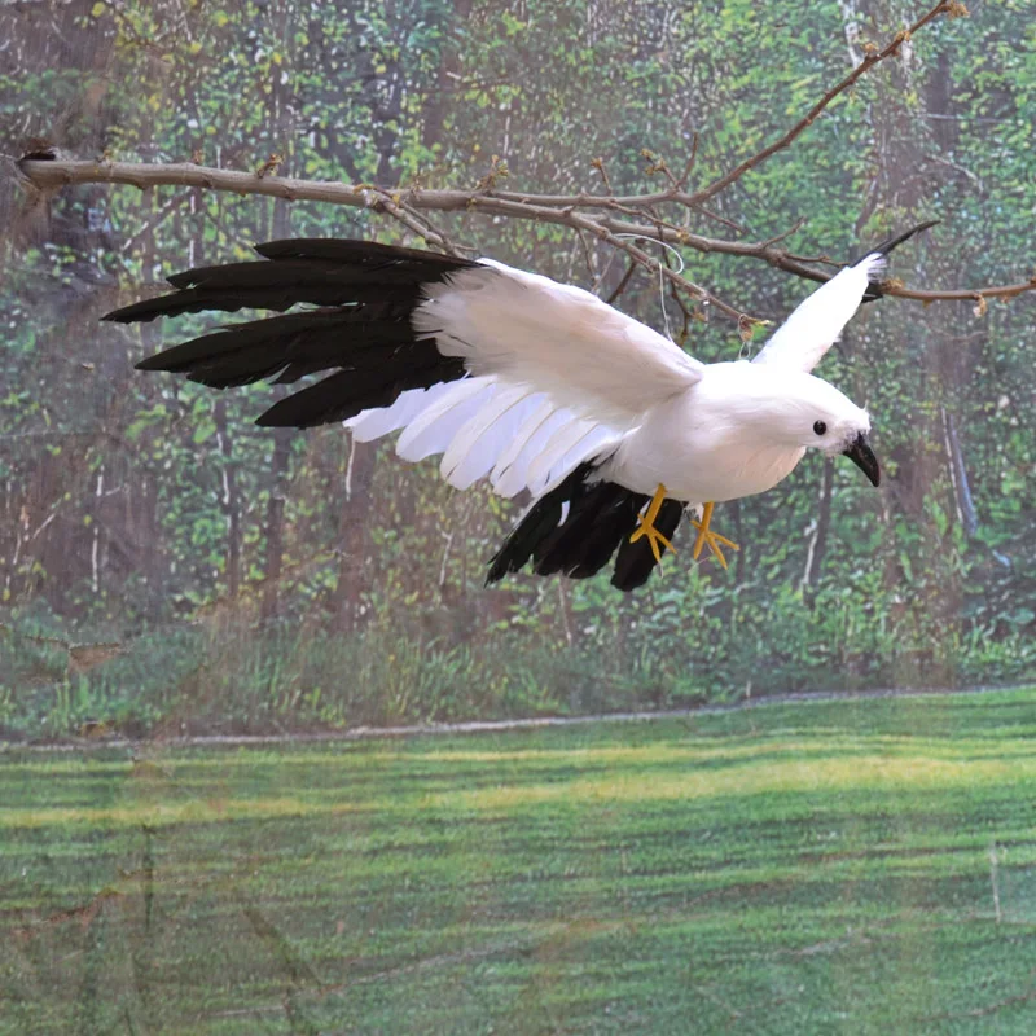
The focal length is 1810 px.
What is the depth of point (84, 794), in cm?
130.8
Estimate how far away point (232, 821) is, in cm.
133.2
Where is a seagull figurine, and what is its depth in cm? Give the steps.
Position in the image: (526, 391)
Edges: (112, 314), (876, 462)
Span in pixels = sqrt((876 - 112)^2 + (462 - 314)^2) = 778 px
Real span: about 38.0 cm
Distance = focal length * real span / span in pixels = 1810 * 38.0 / 778 = 88.4 cm
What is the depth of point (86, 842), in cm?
130.1
